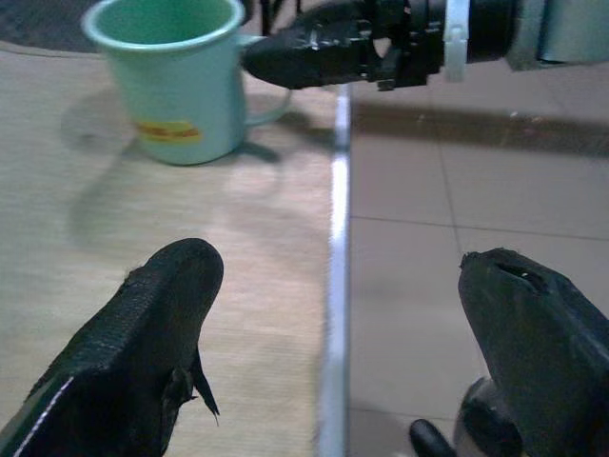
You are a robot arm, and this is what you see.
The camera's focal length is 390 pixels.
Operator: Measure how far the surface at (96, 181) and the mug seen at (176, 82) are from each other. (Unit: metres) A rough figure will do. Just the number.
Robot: 0.09
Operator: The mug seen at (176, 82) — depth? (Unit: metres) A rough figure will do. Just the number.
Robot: 0.20
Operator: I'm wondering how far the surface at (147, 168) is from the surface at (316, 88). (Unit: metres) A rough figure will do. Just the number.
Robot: 0.14
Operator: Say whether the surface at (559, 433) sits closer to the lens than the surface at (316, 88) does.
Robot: Yep.
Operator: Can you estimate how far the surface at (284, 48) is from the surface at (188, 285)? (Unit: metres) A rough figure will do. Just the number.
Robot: 0.20
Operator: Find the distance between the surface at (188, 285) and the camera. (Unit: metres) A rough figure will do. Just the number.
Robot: 0.08
